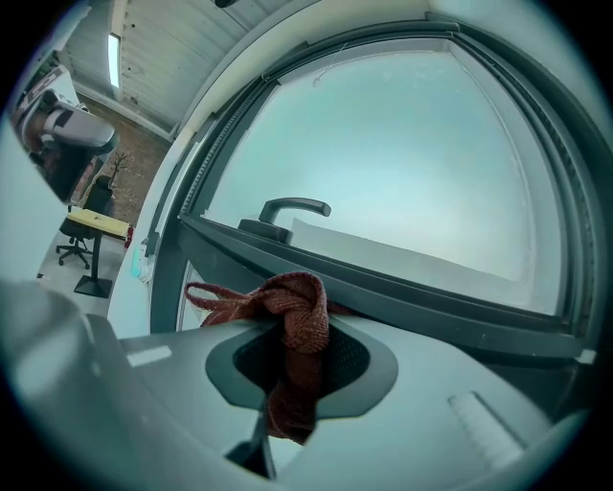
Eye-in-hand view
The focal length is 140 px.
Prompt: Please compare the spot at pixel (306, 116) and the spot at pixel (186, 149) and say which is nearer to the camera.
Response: spot at pixel (306, 116)

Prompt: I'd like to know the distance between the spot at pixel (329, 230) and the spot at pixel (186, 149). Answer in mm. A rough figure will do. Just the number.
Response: 3131

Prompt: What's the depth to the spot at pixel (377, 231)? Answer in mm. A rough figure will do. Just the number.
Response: 167

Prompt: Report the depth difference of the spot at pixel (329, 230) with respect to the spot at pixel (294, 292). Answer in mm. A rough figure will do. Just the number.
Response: 109

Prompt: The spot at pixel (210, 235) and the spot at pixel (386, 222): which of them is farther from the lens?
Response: spot at pixel (210, 235)

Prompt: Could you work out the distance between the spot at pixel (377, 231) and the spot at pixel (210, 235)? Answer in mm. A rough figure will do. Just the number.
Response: 258

